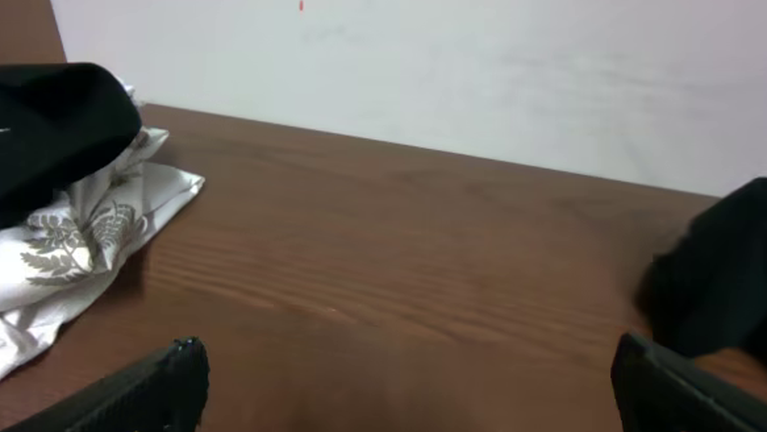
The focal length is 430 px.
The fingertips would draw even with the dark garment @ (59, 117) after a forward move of 207 mm.
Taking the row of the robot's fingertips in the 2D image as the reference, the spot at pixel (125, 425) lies below it.
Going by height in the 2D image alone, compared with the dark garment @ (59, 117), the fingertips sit lower.
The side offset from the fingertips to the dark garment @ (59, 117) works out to 229 mm left.
